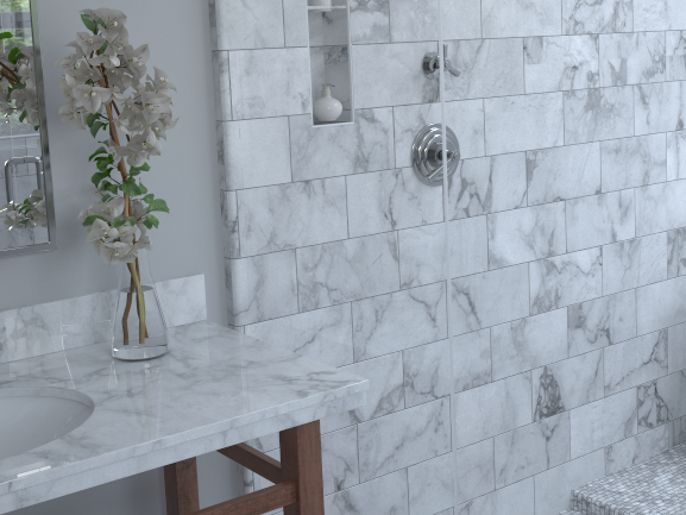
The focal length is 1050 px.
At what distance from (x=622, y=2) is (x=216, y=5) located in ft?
10.4

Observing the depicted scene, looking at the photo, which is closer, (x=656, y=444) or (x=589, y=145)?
(x=656, y=444)

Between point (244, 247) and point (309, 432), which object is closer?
point (309, 432)

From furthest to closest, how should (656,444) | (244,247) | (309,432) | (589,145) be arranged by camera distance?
(589,145) → (656,444) → (244,247) → (309,432)

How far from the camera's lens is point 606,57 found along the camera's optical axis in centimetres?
490

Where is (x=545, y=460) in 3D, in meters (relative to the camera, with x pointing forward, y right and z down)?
(4.31, 0.81, 0.81)

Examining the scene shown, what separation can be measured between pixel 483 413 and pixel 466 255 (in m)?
0.67

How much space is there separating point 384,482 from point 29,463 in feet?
9.47

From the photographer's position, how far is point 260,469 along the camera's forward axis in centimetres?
210

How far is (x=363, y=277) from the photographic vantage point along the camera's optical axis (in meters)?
4.64

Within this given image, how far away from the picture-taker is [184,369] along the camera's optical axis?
2109mm

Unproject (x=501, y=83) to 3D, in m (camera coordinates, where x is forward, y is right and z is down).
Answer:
(4.82, 0.73, -0.80)

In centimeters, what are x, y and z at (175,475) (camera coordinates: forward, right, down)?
(240, -37, 48)

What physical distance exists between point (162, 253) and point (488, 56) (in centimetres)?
285

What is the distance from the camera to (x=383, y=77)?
4.93 metres

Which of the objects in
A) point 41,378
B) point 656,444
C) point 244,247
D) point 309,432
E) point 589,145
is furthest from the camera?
point 589,145

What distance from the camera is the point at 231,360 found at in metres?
2.15

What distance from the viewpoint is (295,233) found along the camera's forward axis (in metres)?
4.88

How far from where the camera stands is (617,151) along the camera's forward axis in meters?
4.76

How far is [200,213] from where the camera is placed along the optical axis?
8.05 feet

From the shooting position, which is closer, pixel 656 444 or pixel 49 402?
pixel 49 402

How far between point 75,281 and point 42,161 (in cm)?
28

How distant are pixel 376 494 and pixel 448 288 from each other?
2.94 ft
